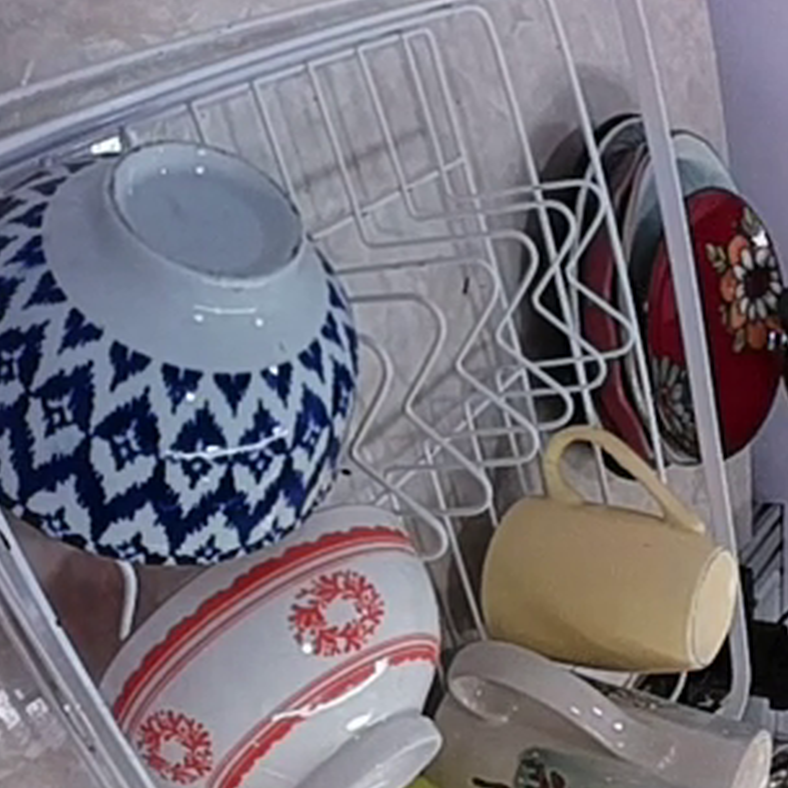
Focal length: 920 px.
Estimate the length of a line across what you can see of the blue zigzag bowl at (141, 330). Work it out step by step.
Actual size ≈ 10.0 cm
Edges: (61, 166), (242, 550)
Size in pixels = √((242 - 61)² + (550 - 166)²) = 425 px
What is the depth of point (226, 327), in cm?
18.8
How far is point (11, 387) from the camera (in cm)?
18.1
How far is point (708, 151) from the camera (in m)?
0.532
